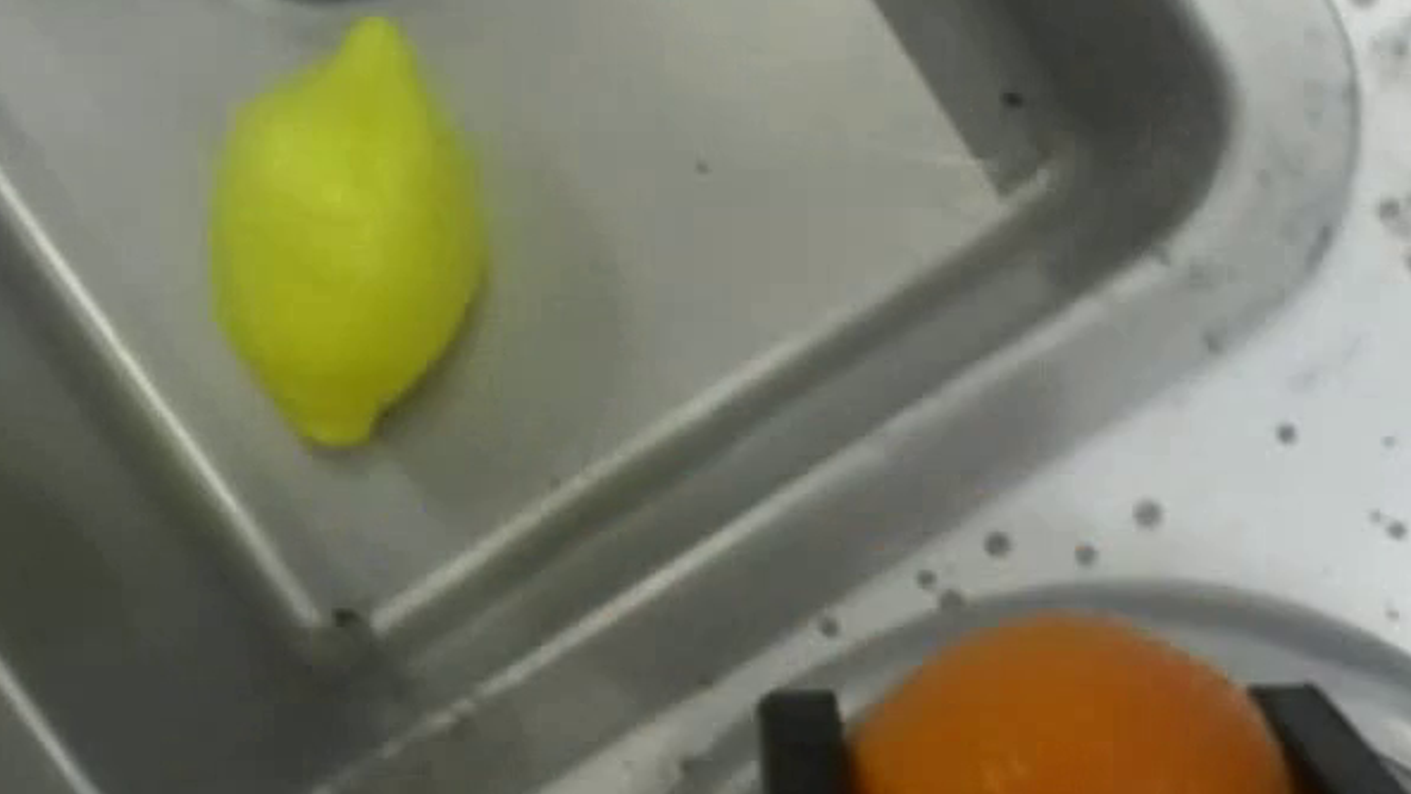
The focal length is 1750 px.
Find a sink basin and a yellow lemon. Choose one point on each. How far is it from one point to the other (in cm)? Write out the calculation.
Sink basin: pixel (871, 20), depth: about 25.5 cm
Yellow lemon: pixel (342, 206), depth: about 23.6 cm
Difference across the image: about 7.9 cm
Depth difference = 25.5 - 23.6 = 1.9 cm
Distance = sqrt(difference across the image^2 + depth difference^2) = sqrt(7.9^2 + 1.9^2) = 8.1 cm
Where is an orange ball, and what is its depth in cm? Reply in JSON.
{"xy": [1071, 771], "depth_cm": 14.9}
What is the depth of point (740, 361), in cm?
26.7
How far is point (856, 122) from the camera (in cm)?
25.8
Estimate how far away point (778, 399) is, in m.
0.26
